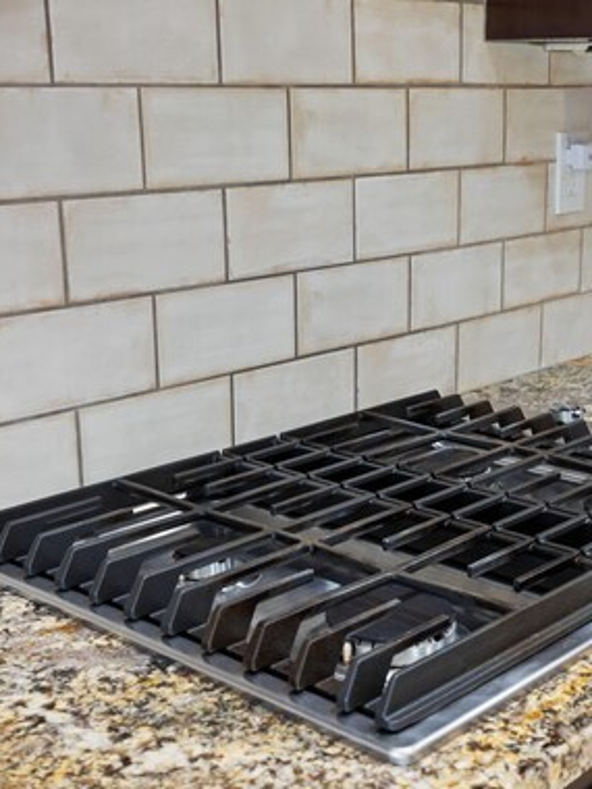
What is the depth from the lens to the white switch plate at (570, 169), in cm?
192.9
